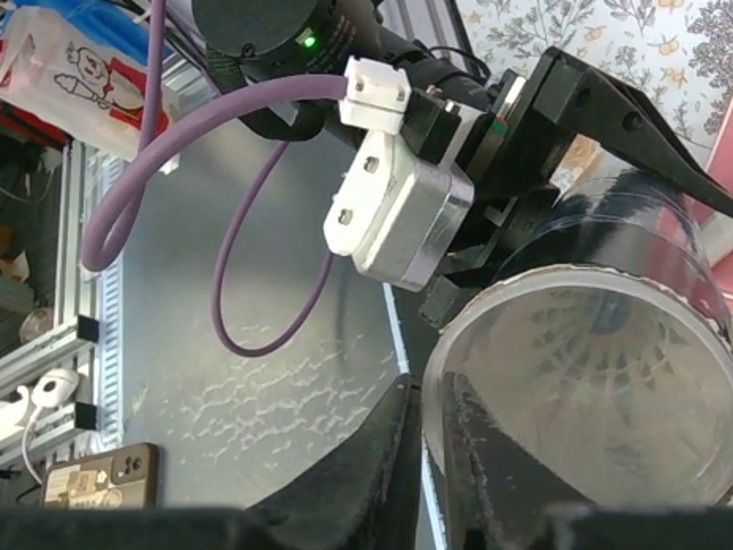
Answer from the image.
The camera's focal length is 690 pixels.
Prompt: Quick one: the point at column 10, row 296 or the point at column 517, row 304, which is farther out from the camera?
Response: point at column 10, row 296

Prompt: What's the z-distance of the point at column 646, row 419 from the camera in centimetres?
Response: 14.5

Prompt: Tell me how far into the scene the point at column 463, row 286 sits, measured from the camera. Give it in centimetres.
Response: 27.0

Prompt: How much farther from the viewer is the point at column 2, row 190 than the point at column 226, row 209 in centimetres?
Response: 191.4

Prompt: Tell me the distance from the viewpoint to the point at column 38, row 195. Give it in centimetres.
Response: 267.8

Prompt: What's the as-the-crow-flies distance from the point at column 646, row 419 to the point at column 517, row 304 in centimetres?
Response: 3.9

